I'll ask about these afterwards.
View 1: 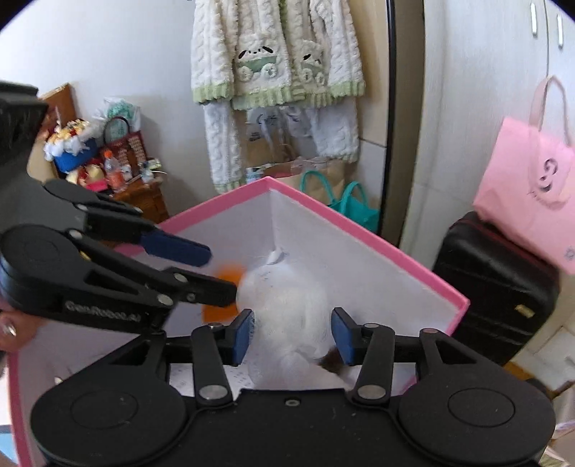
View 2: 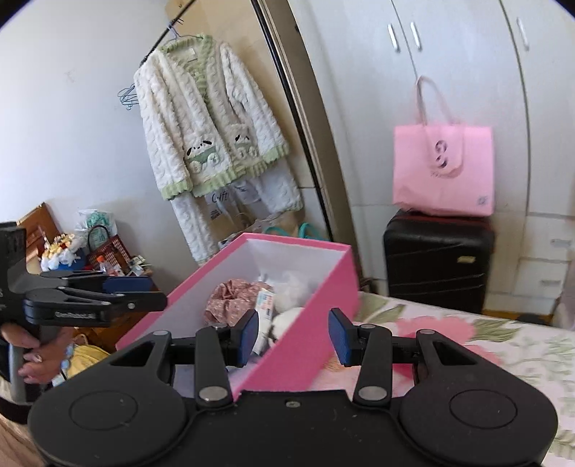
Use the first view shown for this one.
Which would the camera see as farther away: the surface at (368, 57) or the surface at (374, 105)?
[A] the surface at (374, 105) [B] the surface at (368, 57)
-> [A]
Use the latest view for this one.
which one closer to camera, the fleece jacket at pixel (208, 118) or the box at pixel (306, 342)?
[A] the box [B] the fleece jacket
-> [A]
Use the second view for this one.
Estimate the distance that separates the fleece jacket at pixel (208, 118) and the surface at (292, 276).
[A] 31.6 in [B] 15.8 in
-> [A]
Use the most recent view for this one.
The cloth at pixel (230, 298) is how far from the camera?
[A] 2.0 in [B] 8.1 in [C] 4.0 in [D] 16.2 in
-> [D]
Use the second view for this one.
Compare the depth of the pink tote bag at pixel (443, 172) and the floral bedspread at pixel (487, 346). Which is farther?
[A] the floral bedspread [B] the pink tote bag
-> [B]
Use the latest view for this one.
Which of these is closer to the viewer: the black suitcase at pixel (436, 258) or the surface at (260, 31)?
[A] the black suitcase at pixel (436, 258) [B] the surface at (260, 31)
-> [A]
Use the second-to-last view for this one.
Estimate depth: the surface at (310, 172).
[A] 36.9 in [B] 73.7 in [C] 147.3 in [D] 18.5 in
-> [A]
